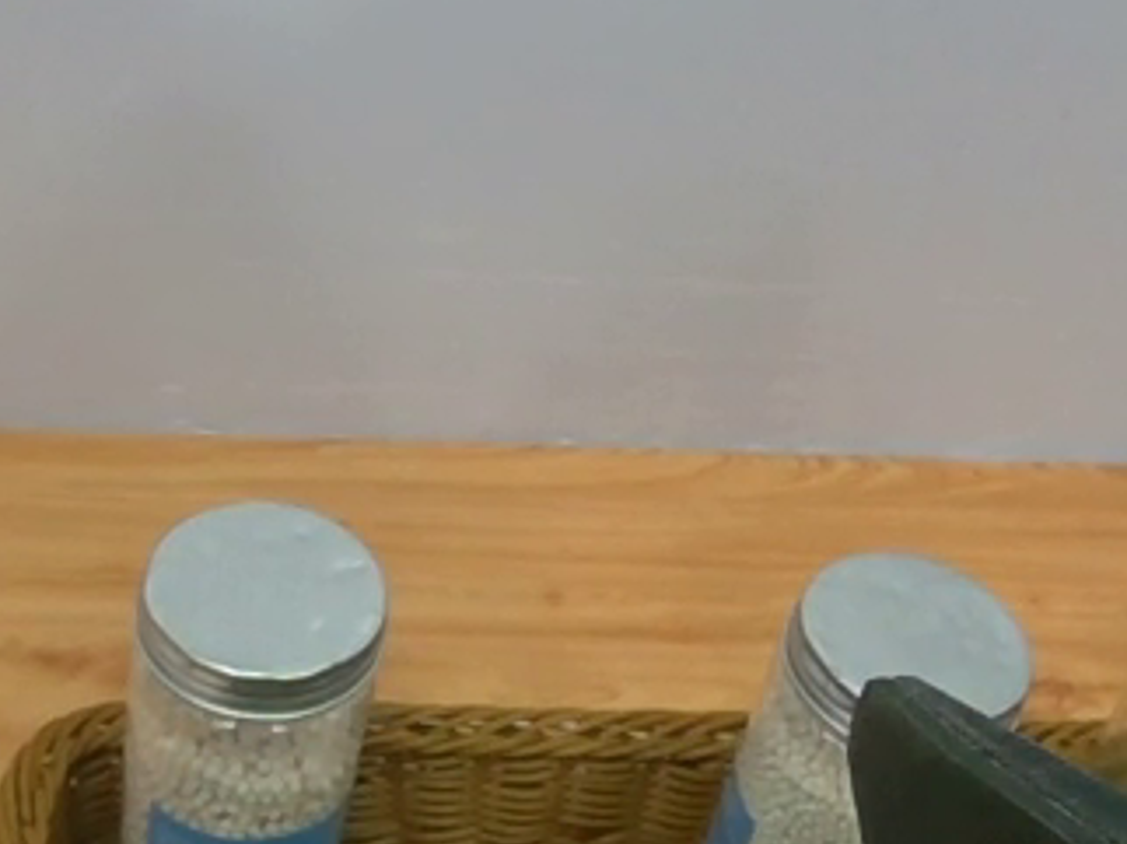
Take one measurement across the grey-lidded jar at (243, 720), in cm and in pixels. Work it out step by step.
Real span ≈ 5.4 cm
Edges: (131, 709), (361, 732)
Span in pixels = √((361 − 131)² + (732 − 709)²) = 231 px
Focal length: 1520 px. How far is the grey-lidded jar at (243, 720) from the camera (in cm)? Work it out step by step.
Distance from the camera = focal length × real span ÷ span in pixels = 1520 × 5.4 ÷ 231 = 35.5 cm
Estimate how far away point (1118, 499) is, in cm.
69.0
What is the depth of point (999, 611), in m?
0.373
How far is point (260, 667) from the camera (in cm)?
33.1
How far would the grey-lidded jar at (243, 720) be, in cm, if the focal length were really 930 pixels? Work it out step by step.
Distance from the camera = focal length × real span ÷ span in pixels = 930 × 5.4 ÷ 231 = 21.7 cm
